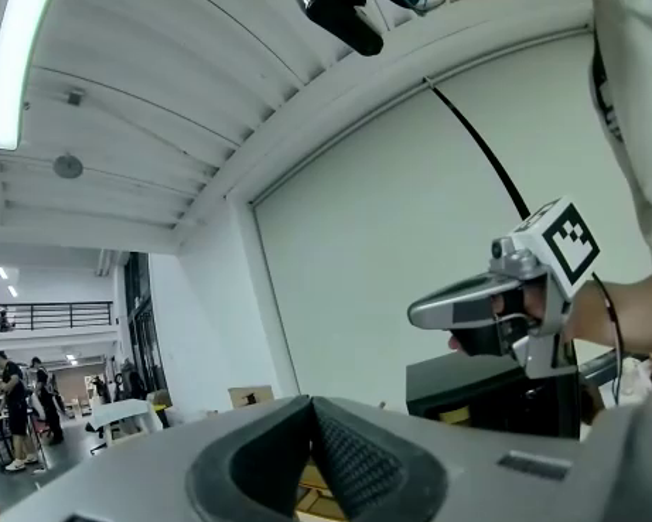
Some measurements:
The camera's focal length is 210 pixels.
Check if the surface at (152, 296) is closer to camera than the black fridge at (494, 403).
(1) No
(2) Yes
1
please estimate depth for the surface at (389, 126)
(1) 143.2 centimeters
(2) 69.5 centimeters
1
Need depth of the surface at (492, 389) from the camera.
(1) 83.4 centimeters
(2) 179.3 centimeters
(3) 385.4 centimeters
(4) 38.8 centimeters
4
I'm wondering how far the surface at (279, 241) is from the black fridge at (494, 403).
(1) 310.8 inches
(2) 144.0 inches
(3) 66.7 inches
3
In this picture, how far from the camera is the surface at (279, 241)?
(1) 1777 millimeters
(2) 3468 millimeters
1
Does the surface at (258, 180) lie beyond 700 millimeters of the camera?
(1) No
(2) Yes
2
